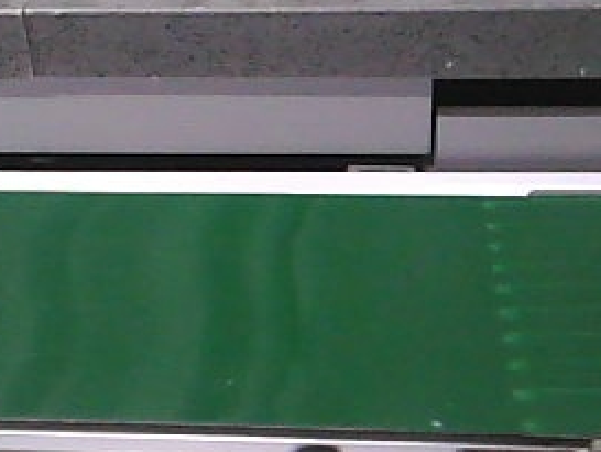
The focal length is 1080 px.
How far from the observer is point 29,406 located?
0.32 meters

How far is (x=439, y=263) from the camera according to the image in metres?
0.38

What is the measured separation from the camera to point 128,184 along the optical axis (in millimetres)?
618

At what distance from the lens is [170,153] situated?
25.11 inches

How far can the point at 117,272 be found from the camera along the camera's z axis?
0.38 meters

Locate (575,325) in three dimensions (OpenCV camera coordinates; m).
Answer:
(0.087, 0.031, 0.345)

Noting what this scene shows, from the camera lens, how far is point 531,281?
0.37 m

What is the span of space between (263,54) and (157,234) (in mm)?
210

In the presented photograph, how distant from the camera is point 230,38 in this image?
58.8 centimetres

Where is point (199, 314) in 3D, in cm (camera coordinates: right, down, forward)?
(-3.4, 2.9, 35.8)

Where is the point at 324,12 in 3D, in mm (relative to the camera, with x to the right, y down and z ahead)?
(13, -114, 579)

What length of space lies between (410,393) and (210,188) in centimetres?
31.5

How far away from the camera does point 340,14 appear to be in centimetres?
57.8

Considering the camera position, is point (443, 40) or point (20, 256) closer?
point (20, 256)

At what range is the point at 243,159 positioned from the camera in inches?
25.06

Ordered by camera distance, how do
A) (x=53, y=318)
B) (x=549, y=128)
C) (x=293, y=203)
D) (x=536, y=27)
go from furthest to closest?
(x=549, y=128) → (x=536, y=27) → (x=293, y=203) → (x=53, y=318)

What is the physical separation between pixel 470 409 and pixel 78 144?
0.39 metres

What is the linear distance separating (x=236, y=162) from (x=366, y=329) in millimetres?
305

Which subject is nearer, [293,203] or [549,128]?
[293,203]

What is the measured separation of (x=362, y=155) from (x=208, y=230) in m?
0.23

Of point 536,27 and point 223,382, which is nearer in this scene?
point 223,382

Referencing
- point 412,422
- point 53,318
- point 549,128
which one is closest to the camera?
point 412,422

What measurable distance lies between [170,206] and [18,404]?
0.433ft
